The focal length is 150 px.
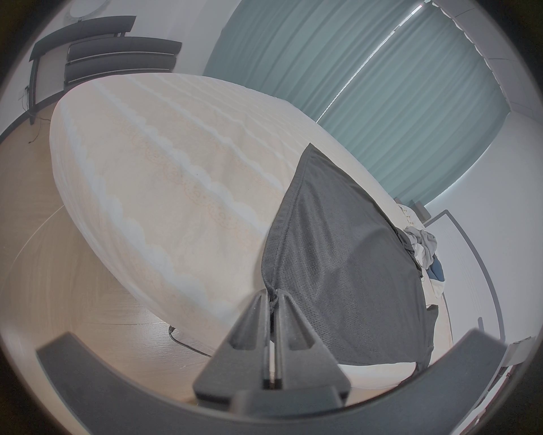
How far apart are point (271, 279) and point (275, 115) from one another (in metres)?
0.523

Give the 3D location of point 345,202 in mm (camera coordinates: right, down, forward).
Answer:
(144, -29, 263)

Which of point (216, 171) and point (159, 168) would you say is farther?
point (216, 171)

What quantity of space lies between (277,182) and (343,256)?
12.3 centimetres

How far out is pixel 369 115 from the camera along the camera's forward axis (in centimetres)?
111.8

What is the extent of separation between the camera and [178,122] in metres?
0.151

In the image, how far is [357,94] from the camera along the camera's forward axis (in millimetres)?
1046

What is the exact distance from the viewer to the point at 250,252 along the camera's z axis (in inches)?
4.45

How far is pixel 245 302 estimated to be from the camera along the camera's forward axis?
0.301ft

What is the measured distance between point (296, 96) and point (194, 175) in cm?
173.0

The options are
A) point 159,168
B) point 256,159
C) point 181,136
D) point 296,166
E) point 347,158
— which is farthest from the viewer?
point 347,158

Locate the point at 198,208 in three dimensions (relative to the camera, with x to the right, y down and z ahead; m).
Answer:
(-0.056, -0.007, 0.109)

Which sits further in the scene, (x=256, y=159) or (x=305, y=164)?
(x=305, y=164)

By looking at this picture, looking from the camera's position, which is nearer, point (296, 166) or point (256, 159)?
point (256, 159)

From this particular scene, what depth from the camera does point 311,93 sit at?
120.4 cm

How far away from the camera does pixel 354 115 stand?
1180mm

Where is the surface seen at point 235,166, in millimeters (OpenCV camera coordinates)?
(-40, -59, 161)

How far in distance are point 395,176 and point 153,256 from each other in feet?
6.728

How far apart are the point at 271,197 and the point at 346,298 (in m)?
0.133

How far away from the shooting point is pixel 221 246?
0.104 meters

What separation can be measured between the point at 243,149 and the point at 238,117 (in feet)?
0.418

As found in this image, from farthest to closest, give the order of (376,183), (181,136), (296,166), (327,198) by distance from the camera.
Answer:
(376,183) > (296,166) > (327,198) > (181,136)

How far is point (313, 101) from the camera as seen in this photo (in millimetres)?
1246
